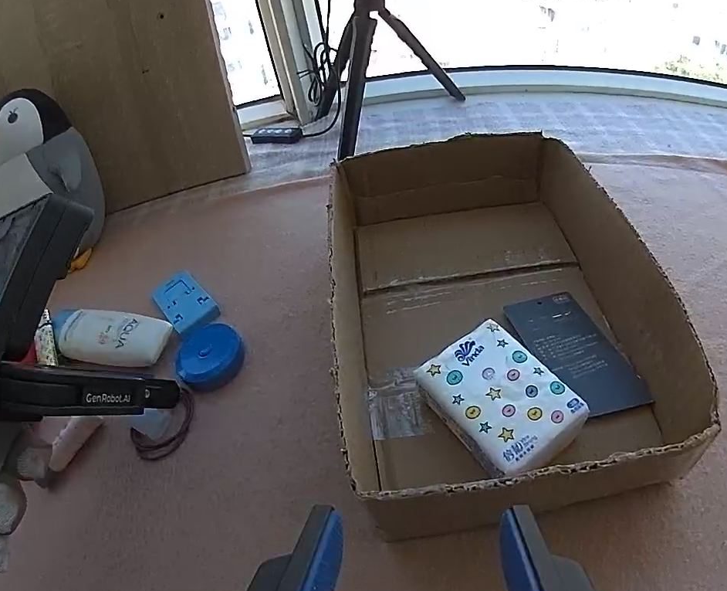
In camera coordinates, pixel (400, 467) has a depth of 0.233 metres.
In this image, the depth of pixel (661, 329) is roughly 0.215 metres.
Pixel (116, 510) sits 0.250 metres from the camera.
